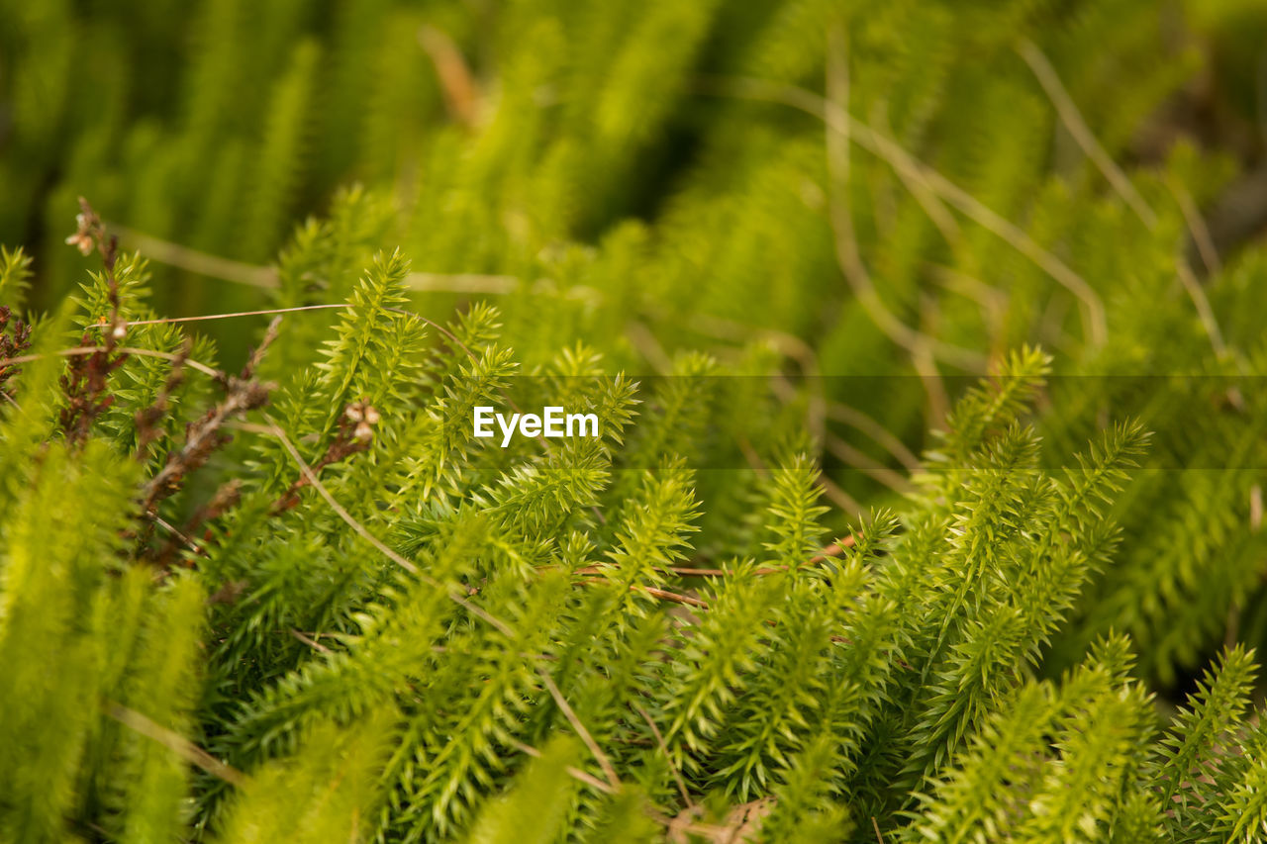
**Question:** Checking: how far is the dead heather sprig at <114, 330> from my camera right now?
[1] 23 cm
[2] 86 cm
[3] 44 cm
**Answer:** [1]

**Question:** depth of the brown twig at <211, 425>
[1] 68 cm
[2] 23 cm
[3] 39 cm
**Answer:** [2]

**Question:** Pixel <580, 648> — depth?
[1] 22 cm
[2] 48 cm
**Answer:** [1]

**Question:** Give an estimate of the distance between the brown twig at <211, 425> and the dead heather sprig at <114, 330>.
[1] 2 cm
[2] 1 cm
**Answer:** [1]

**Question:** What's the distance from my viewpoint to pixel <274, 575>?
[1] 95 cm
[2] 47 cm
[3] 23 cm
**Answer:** [3]

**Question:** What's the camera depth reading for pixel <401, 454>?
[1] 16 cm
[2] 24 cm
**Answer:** [2]

